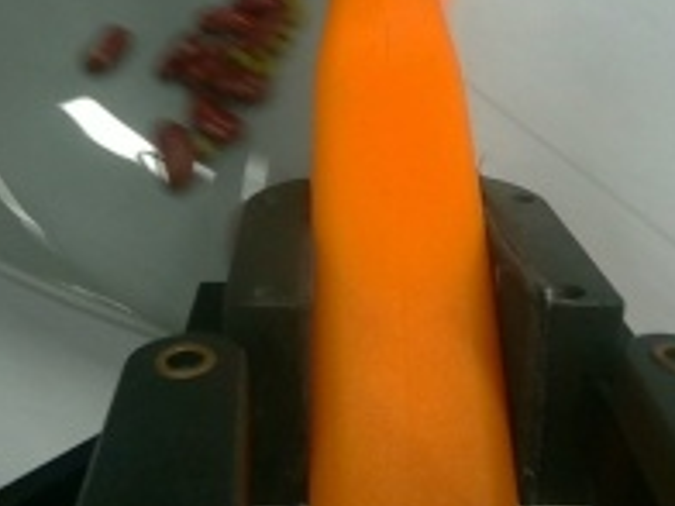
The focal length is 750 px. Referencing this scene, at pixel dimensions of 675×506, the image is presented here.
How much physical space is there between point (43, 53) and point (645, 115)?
160 mm

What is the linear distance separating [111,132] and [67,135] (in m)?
0.012

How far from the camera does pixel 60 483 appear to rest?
0.222 ft

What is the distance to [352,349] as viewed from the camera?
83mm

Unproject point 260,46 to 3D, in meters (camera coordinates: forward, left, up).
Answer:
(0.199, 0.021, 0.056)

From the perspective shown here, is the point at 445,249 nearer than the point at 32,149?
Yes

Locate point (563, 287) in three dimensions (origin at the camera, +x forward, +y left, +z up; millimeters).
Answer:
(77, -23, -3)

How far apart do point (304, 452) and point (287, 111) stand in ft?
0.407

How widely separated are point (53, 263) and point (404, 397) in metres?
0.118

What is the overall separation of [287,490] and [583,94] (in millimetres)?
144

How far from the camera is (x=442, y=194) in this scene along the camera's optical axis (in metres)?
0.093

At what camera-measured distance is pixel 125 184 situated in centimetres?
18.1

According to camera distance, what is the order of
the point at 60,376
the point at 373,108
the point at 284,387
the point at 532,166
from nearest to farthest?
the point at 284,387
the point at 373,108
the point at 60,376
the point at 532,166

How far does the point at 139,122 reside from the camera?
190mm

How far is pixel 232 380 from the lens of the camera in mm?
69

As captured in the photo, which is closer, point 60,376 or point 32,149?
point 60,376

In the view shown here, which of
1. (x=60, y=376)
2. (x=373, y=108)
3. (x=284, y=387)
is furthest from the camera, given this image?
(x=60, y=376)

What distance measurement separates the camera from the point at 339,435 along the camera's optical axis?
3.13 inches

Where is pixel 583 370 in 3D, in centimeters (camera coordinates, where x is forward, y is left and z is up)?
(7.7, -2.5, -1.2)

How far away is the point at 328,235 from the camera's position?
0.091 meters

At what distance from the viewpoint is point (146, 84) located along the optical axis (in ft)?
0.640

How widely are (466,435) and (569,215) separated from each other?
107 mm

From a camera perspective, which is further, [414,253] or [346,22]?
[346,22]
